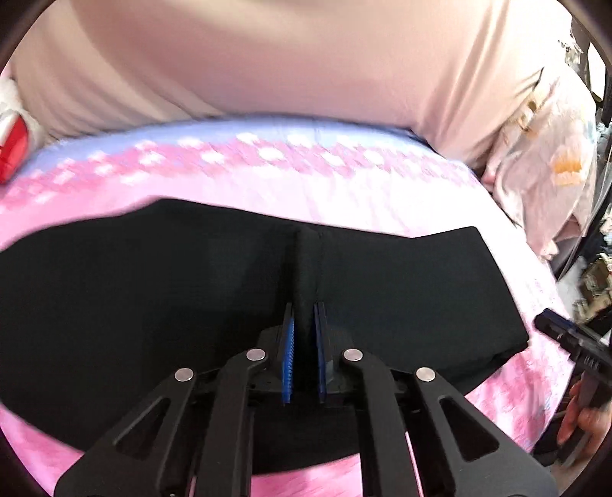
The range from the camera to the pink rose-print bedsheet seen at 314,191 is 11.7 inches.
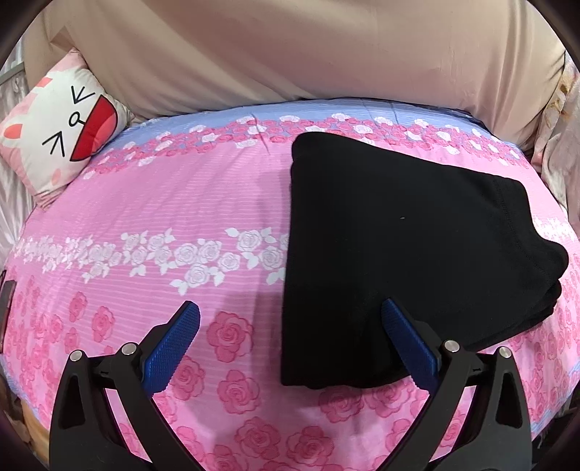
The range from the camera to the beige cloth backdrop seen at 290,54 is 12.4 inches.
